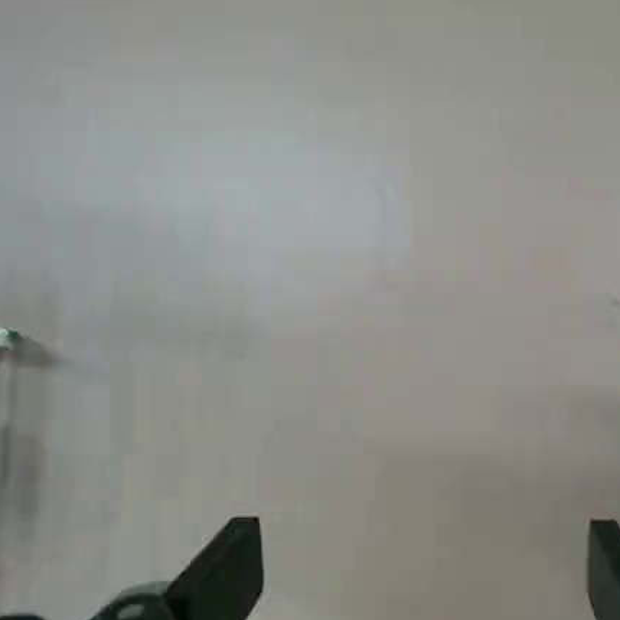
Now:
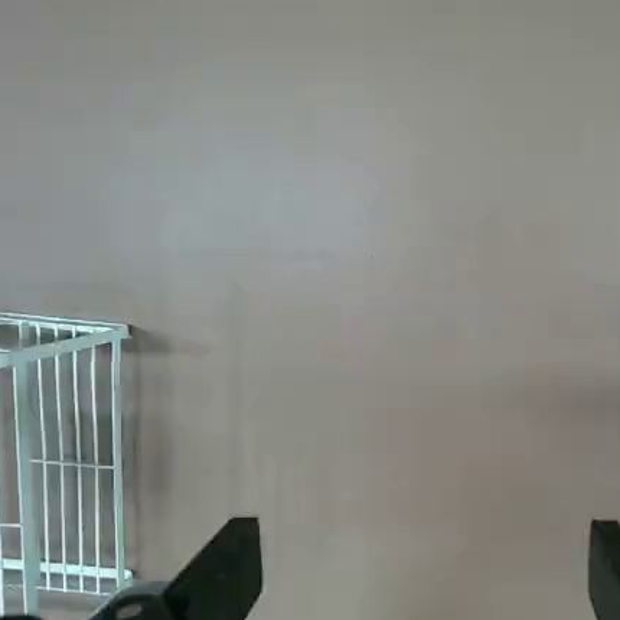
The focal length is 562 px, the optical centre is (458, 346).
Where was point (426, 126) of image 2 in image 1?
[363, 156]
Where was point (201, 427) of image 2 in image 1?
[78, 452]
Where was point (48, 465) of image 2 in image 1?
out of view
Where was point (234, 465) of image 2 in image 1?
[109, 498]
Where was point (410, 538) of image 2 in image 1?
[291, 610]
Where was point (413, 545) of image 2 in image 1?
[293, 618]
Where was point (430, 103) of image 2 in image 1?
[371, 130]
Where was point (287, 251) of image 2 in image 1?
[193, 275]
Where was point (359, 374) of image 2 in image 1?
[256, 422]
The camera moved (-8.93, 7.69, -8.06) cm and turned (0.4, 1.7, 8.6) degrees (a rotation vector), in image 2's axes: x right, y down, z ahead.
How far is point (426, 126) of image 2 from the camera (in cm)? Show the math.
In image 1: (363, 156)
Lens distortion: small
Without the rotation = (363, 156) rotated by (-0.4, -1.7, -8.6) degrees = (319, 177)
Disparity in x = 319 − 426 = -107 px
Pixels from centre = 319 − 458 = -139 px
Depth = (focal length × move right − pixels from centre × move ahead) ÷ disparity = (562 × (-8.93) − (-139) × (-8.06)) ÷ (-107) = (-5018.66 − 1120.34) ÷ (-107) = -6139 ÷ (-107) = 57.4 cm
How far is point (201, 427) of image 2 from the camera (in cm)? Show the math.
In image 1: (78, 452)
Lens distortion: small
Without the rotation = (78, 452) rotated by (-0.4, -1.7, -8.6) degrees = (74, 516)
Disparity in x = 74 − 201 = -127 px
Pixels from centre = 74 − 458 = -384 px
Depth = (focal length × move right − pixels from centre × move ahead) ÷ disparity = (562 × (-8.93) − (-384) × (-8.06)) ÷ (-127) = (-5018.66 − 3095.04) ÷ (-127) = -8113.7 ÷ (-127) = 63.9 cm
